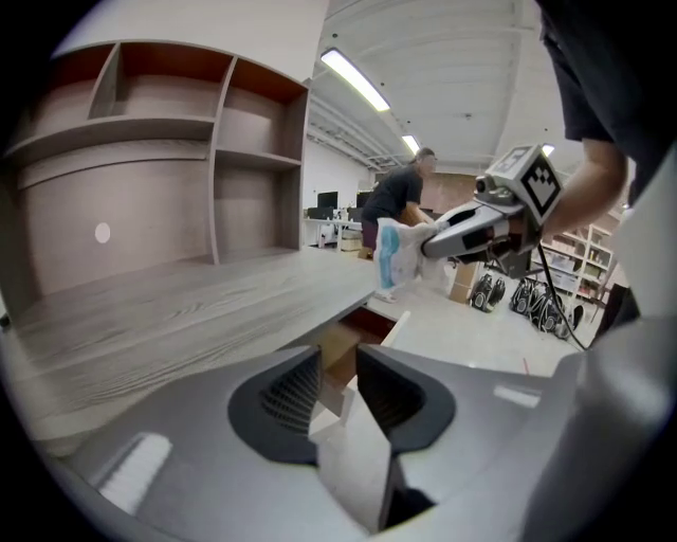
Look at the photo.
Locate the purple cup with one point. I can't find the purple cup in this picture.
